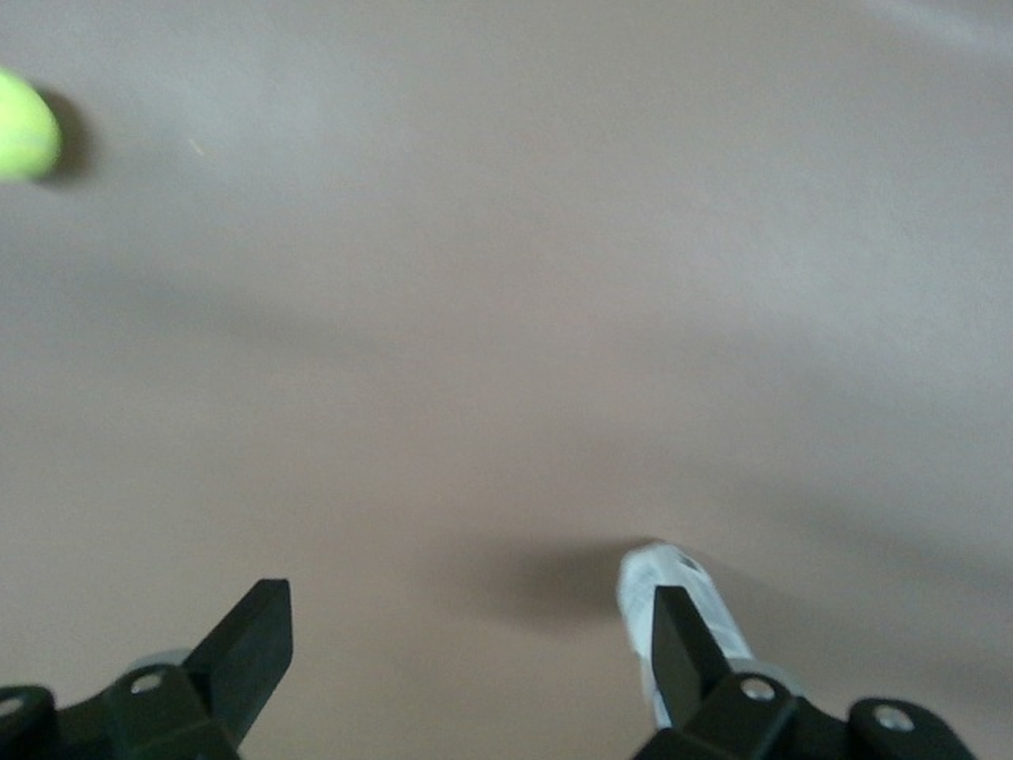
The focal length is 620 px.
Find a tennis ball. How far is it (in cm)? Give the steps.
Location: (29, 130)
Opposite edges: (30, 84), (30, 178)
Size in the image = 178 - 84 = 94 px
Physical size ≈ 6.2 cm
Depth = focal length × physical size / size in the image = 620 × 6.2 / 94 = 40.9 cm
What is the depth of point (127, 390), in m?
0.491
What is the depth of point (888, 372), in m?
0.487
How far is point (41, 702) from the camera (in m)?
0.106
